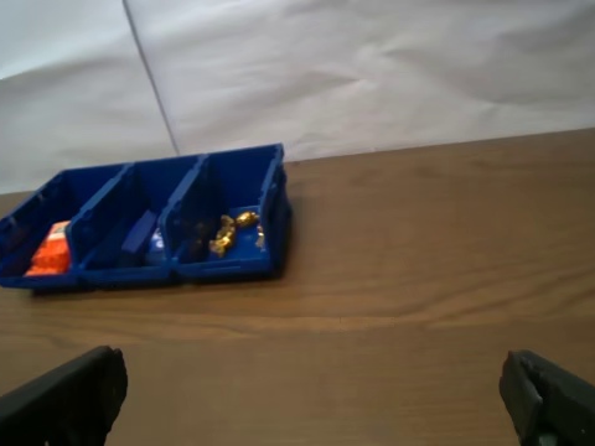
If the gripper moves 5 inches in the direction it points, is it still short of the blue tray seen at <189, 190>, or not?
Yes.
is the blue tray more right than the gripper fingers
No.
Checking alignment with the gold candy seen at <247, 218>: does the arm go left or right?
Left.
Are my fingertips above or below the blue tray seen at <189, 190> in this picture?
Below.
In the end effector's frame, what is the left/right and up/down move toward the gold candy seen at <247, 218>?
3.6 inches to the left, 5.8 inches down.
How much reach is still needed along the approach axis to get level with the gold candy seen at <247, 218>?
14.1 inches.
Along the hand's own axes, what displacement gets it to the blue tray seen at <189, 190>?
5.6 inches to the left, 3.7 inches down, 12.6 inches forward.
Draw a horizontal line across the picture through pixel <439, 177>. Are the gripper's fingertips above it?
No.
